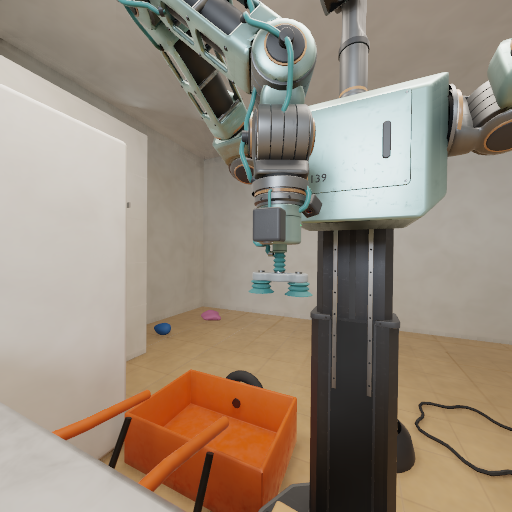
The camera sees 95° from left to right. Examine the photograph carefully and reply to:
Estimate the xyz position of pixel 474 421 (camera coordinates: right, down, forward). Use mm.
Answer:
(1438, 1089, 1544)

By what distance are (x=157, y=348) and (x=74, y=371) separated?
1.673 meters

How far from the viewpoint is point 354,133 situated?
45.6 cm

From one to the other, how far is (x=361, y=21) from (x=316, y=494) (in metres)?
1.219

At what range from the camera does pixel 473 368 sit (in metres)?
2.271

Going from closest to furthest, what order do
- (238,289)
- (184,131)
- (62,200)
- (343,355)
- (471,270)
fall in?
(343,355)
(62,200)
(471,270)
(184,131)
(238,289)

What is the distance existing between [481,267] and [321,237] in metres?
3.562

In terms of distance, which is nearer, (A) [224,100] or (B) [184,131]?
(A) [224,100]

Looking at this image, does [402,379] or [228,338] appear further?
[228,338]

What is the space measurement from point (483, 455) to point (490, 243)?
8.901 feet

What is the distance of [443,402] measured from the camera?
174.1 centimetres

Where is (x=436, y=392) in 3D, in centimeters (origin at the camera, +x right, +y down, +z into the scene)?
(143.6, 108.6, 186.7)

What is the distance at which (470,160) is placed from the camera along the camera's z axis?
3043 mm

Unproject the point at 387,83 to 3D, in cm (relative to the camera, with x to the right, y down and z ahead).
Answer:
(146.4, -192.1, 261.2)

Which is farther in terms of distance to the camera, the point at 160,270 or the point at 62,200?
the point at 160,270

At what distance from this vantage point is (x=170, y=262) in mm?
3992

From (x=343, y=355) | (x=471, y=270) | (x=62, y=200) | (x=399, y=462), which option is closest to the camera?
(x=343, y=355)

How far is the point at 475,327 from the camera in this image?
3.030m

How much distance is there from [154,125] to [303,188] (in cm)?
408.1

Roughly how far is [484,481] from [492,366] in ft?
5.597

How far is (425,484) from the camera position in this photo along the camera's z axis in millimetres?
1116

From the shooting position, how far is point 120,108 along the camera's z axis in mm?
3113

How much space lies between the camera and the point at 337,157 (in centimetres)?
46.9
